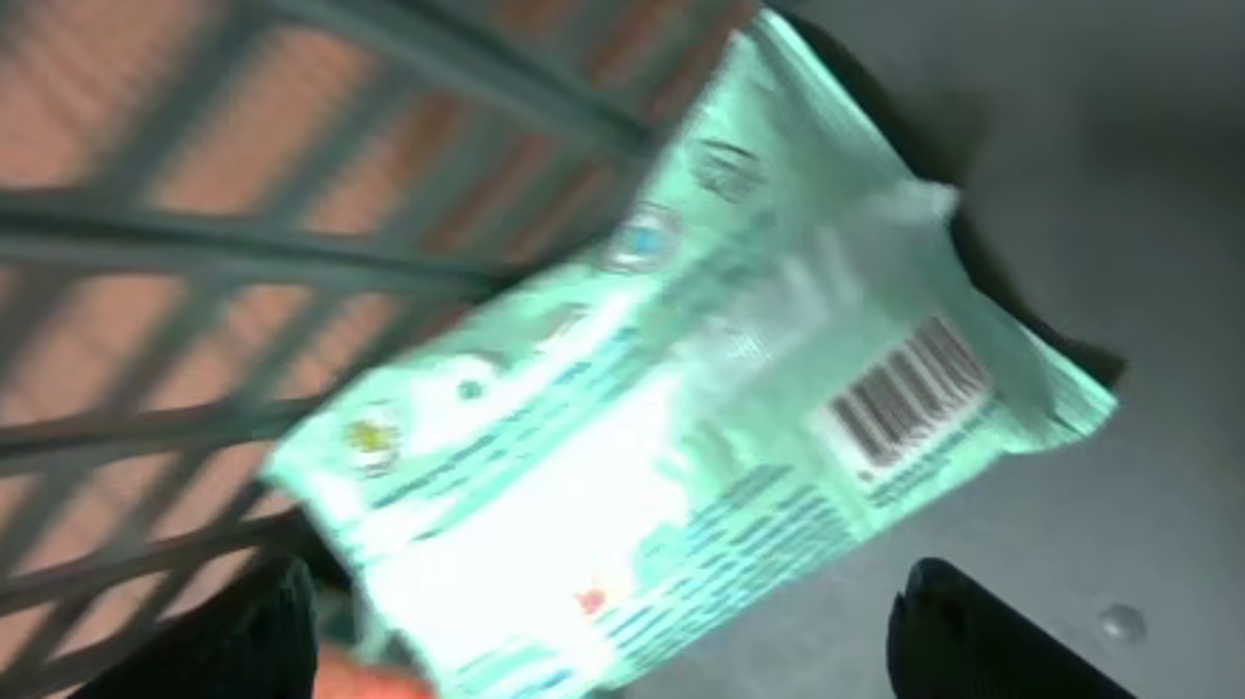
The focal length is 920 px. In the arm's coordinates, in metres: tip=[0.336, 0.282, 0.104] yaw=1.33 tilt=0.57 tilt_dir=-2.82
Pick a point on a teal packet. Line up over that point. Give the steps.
Teal packet: at (688, 414)
Going straight down, the gripper lands at: (692, 511)
Gap right in the image: about -0.001 m
Gap up in the image: about 0.015 m
Image right, in the arm's axes = (cos(yaw), sin(yaw)) = (cos(1.33), sin(1.33)) = (0.238, 0.971)
Image up, in the arm's axes = (-sin(yaw), cos(yaw)) = (-0.971, 0.238)
Move = gap right * image right + gap up * image up = -0.001 * (0.238, 0.971) + 0.015 * (-0.971, 0.238) = (-0.015, 0.003) m
Target = tip + move = (0.336, 0.282) + (-0.015, 0.003) = (0.321, 0.285) m
Length of the move = sqrt((-0.015)^2 + 0.003^2) = 0.015 m
Lined up before moving (within 0.02 m)? 0.015 < 0.02, so yes
